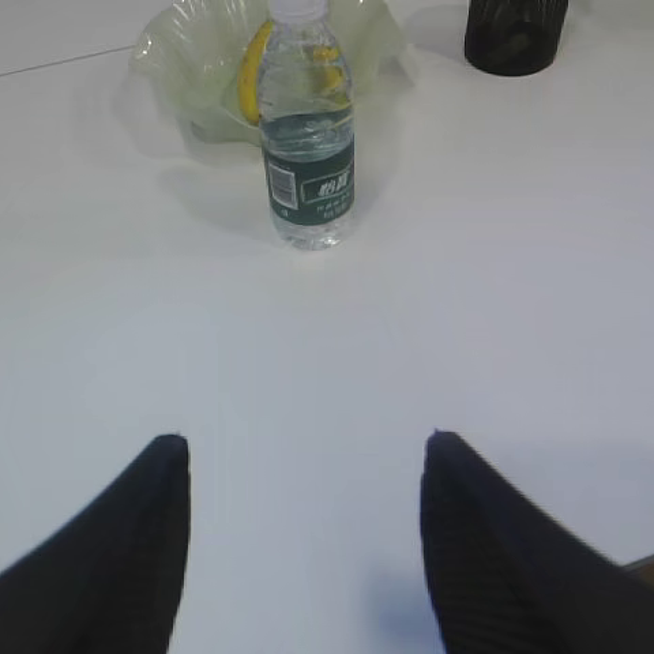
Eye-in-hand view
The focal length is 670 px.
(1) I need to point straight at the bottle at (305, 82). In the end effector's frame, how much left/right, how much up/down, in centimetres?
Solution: Move the gripper 0.3 cm right and 5.5 cm up.
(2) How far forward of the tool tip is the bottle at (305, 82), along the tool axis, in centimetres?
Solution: It's 29.6 cm.
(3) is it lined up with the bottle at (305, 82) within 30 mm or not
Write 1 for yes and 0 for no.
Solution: 0
